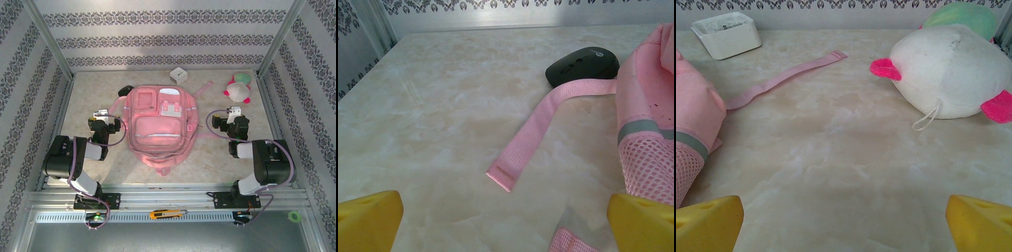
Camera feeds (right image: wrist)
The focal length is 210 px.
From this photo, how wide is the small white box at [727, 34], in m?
0.086 metres

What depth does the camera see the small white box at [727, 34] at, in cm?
32.8 centimetres

